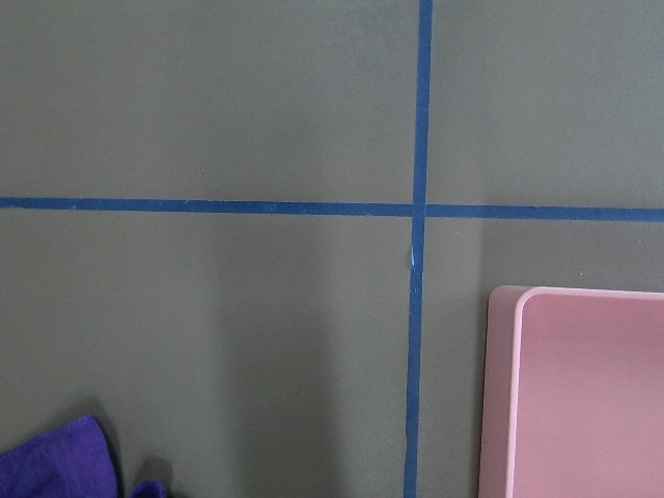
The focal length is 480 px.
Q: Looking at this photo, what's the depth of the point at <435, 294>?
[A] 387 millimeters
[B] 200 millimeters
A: [A]
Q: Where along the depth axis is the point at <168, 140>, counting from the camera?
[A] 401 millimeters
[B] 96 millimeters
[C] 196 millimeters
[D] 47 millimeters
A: [A]
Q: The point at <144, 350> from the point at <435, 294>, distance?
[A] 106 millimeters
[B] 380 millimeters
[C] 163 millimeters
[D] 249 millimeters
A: [D]
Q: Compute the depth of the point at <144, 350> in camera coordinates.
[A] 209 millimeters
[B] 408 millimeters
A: [B]
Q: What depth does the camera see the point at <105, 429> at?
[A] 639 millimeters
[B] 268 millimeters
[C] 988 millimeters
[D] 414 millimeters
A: [D]
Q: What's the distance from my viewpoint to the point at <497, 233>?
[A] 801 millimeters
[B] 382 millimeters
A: [B]
